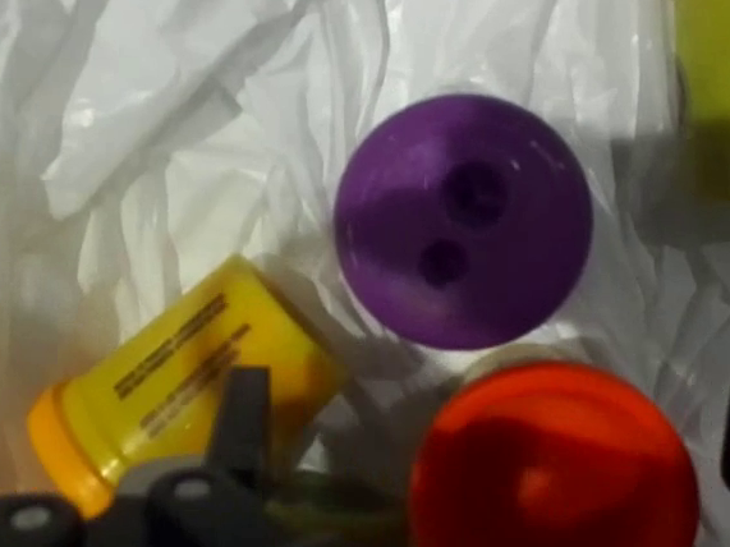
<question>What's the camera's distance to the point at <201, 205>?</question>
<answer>217 mm</answer>
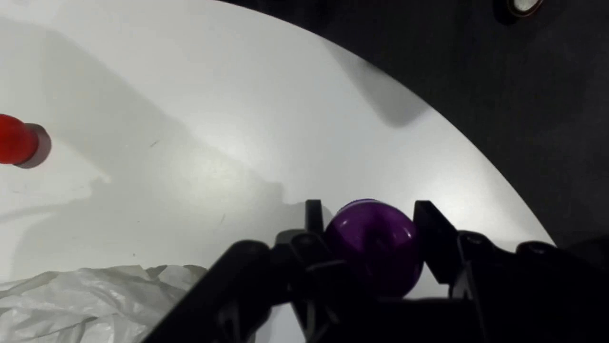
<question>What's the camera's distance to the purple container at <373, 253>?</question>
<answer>146 mm</answer>
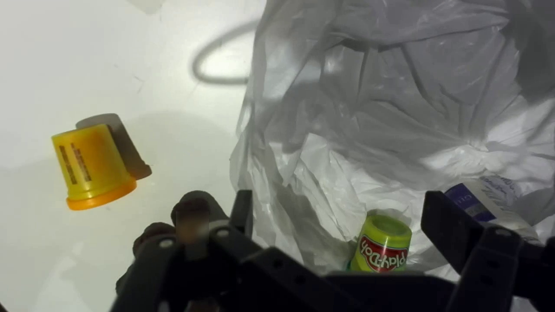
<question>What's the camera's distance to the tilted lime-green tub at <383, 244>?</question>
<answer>257 mm</answer>
